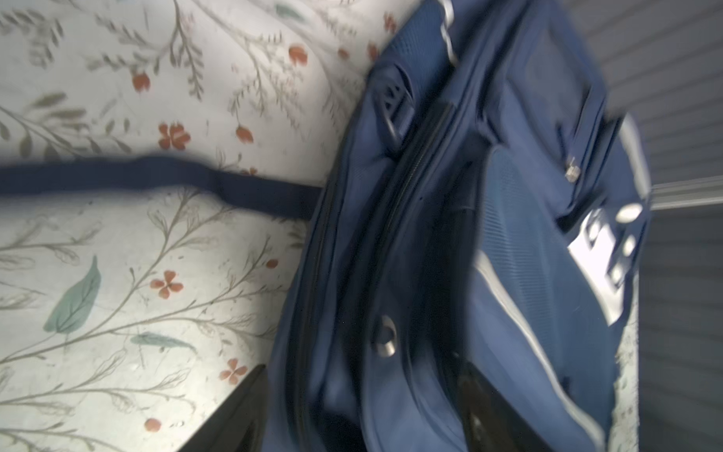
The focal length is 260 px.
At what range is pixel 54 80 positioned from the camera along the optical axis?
5.15 inches

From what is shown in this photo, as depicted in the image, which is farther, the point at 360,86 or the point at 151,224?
the point at 360,86

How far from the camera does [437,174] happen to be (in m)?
0.161

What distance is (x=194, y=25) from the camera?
16.4 centimetres

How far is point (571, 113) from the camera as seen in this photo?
0.272m

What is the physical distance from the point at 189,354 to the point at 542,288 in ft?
0.774

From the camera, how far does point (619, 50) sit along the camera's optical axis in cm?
39.1

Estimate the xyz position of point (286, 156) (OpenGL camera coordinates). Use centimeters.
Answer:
(-5.3, 4.6, -18.9)

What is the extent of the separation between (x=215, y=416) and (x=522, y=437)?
7.6cm

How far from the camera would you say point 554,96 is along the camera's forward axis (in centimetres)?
25.5

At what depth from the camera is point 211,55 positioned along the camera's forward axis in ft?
0.551

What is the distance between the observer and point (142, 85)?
5.86 inches

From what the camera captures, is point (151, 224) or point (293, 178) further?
point (293, 178)

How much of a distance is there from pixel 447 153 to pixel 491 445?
139 mm

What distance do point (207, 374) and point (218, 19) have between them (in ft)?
0.681

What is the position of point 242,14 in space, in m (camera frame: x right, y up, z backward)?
(-0.081, 0.135, -0.180)

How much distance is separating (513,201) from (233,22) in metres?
0.220

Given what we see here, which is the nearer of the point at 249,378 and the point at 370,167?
the point at 249,378

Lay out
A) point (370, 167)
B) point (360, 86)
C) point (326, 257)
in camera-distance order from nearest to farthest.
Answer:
point (326, 257)
point (370, 167)
point (360, 86)

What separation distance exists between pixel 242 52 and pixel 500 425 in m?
0.223

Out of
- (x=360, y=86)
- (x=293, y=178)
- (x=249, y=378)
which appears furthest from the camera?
(x=360, y=86)

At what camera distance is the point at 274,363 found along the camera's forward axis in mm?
130

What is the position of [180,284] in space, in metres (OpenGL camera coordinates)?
(-0.103, -0.031, -0.151)
